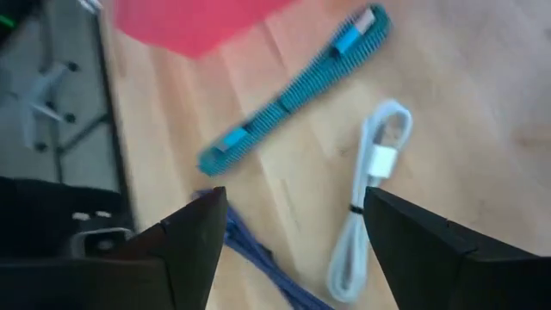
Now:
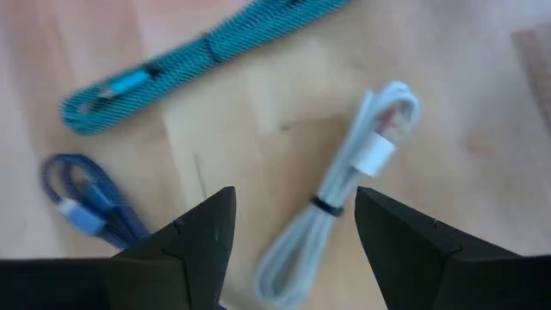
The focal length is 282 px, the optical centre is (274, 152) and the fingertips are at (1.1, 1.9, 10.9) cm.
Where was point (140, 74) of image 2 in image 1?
[241, 131]
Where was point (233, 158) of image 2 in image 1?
[309, 182]
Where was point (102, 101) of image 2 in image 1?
[220, 152]
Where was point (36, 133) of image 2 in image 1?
[184, 179]
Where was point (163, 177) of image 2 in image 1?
[262, 202]
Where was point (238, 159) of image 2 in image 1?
[312, 182]
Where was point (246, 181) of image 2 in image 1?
[320, 198]
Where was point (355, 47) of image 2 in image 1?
[393, 79]
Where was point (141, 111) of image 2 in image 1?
[244, 156]
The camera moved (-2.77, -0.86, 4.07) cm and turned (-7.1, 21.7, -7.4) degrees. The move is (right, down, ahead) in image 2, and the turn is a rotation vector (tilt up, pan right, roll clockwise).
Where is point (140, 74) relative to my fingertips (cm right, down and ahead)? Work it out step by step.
Match in image 1: (241, 131)
Lens distortion: small
Corrected for the turn = (241, 131) rotated by (7.1, -21.7, 7.4) degrees = (126, 78)
Shift in x = 126 − 140 = -14 px
Pixels from centre = 126 − 274 = -148 px
Depth = (focal length × move right − pixels from centre × move ahead) ÷ shift = (282 × (-2.77) − (-148) × 4.07) ÷ (-14) = (-781.14 − (-602.36)) ÷ (-14) = -178.78 ÷ (-14) = 12.8 cm
Right of the camera = (x − centre x) × depth ÷ focal length = (140 − 274) × 12.8 ÷ 282 = -6.1 cm
Down from the camera = (y − centre y) × depth ÷ focal length = (74 − 152) × 12.8 ÷ 282 = -3.5 cm
Offset = (right, down, depth) − fingertips = (-6.1, -3.5, 12.8) − (1.1, 1.9, 10.9) = (-7.2, -5.4, 1.9) cm
Would the fingertips close on that exact spot? no
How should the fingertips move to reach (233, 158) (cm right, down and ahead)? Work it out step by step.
Match in image 1: (309, 182)
Lens distortion: small
Corrected for the turn = (309, 182) rotated by (7.1, -21.7, 7.4) degrees = (199, 144)
Shift in x = 199 − 233 = -34 px
Pixels from centre = 199 − 274 = -75 px
Depth = (focal length × move right − pixels from centre × move ahead) ÷ shift = (282 × (-2.77) − (-75) × 4.07) ÷ (-34) = (-781.14 − (-305.25)) ÷ (-34) = -475.89 ÷ (-34) = 14.0 cm
Right of the camera = (x − centre x) × depth ÷ focal length = (233 − 274) × 14.0 ÷ 282 = -2.0 cm
Down from the camera = (y − centre y) × depth ÷ focal length = (158 − 152) × 14.0 ÷ 282 = 0.3 cm
Offset = (right, down, depth) − fingertips = (-2.0, 0.3, 14.0) − (1.1, 1.9, 10.9) = (-3.1, -1.6, 3.1) cm
Would the fingertips close on that exact spot? no
